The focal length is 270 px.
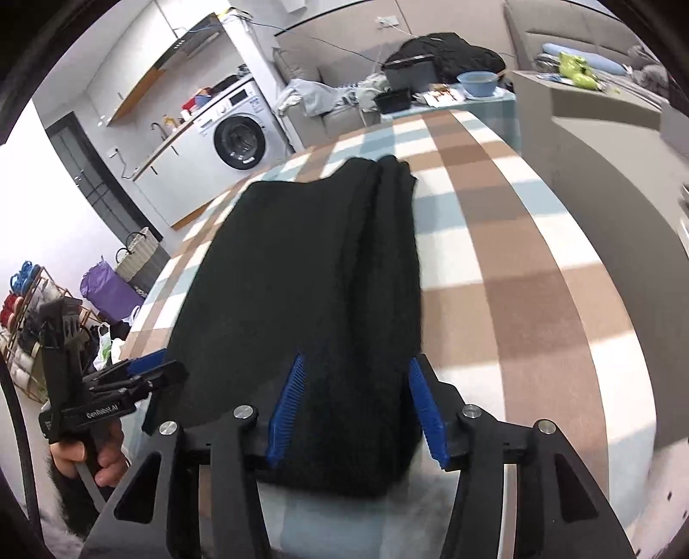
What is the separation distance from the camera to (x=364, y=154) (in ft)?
1.372

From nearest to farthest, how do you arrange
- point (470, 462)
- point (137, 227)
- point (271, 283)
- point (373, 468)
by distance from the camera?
point (470, 462)
point (373, 468)
point (271, 283)
point (137, 227)

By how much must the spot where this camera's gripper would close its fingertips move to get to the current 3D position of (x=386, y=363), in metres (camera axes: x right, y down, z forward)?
(0.016, 0.001, 0.019)

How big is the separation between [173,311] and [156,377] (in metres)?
0.194

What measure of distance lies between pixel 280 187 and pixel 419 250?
0.246m

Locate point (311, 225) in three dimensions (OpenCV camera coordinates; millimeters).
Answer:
(-47, -74, 263)

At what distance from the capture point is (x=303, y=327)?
0.616 feet

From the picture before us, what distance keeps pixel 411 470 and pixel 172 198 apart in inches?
114.62

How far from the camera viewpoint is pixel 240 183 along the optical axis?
63.5cm

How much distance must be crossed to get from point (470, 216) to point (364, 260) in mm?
112

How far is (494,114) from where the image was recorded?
717 mm

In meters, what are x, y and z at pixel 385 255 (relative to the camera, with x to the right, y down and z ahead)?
(0.022, -0.032, 0.197)

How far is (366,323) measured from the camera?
0.548 feet

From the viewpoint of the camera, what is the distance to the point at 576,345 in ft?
0.396

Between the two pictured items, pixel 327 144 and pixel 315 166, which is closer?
pixel 315 166

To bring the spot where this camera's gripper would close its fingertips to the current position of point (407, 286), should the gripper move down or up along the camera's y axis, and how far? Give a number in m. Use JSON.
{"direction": "up", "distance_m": 0.044}

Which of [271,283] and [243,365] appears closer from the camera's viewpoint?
[243,365]

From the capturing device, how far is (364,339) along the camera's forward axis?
16.1 centimetres

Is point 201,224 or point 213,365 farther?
point 201,224

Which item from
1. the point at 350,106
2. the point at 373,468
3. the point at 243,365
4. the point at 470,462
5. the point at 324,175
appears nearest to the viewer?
the point at 470,462

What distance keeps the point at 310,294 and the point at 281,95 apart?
1.746m

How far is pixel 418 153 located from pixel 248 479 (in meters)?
0.417

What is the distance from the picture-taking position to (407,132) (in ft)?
1.417

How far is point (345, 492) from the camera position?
0.378 ft

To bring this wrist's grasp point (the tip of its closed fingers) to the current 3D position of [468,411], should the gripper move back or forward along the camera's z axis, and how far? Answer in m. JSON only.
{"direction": "back", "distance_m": 0.057}

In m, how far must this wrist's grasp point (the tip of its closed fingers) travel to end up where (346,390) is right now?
0.017

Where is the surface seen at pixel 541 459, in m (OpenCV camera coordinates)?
(0.051, 0.044, 0.048)
